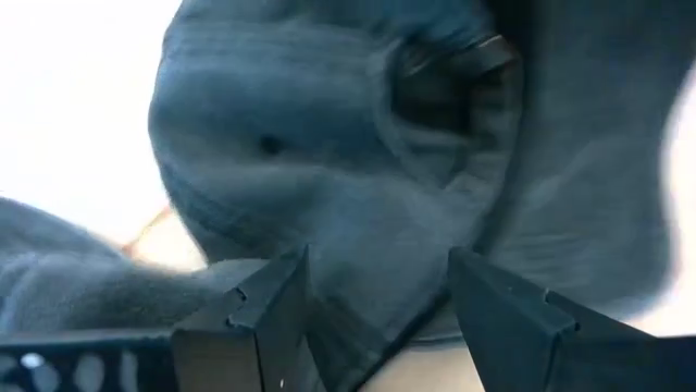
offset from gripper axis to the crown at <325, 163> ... left by 2.1 centimeters, then up by 1.8 centimeters
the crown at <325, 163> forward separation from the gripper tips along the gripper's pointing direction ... 5.0 centimeters
